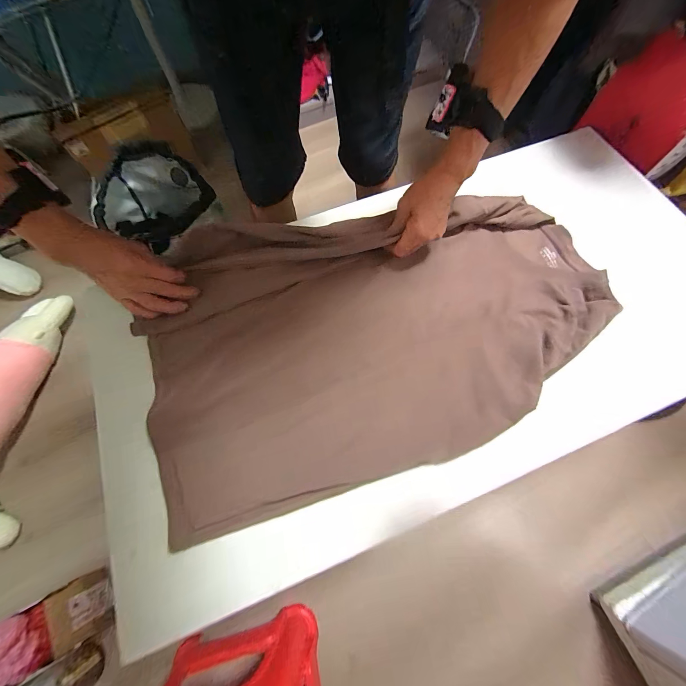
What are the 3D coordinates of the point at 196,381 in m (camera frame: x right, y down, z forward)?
(-0.205, 0.053, 0.405)

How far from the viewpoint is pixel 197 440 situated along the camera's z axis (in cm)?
37.5

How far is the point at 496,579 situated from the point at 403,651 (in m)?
0.33

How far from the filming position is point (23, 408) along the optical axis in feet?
2.70

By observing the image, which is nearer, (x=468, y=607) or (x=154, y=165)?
(x=154, y=165)

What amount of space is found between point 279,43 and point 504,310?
53.9cm

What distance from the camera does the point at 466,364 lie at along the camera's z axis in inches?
15.95

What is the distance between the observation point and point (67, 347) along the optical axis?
1.02 m

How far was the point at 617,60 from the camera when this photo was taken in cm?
51.6

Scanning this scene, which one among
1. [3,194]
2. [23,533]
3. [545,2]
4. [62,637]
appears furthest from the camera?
[23,533]

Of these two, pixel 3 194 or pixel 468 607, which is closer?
pixel 3 194

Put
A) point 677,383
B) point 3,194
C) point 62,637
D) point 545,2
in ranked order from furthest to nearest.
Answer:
point 62,637
point 677,383
point 3,194
point 545,2

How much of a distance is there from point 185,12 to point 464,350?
2.023ft

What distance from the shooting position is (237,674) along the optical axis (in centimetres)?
52.2

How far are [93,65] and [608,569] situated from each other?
1.92 meters

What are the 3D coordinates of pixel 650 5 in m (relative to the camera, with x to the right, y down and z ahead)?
(0.469, -0.514, 0.443)

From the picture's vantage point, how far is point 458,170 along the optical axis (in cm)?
37.5

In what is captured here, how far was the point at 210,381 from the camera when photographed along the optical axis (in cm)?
40.8

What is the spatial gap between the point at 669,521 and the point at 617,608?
242 millimetres

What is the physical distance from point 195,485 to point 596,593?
896mm

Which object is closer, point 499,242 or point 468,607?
point 499,242

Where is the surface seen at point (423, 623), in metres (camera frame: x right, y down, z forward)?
(0.230, 0.797, 0.824)

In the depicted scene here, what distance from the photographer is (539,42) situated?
289mm
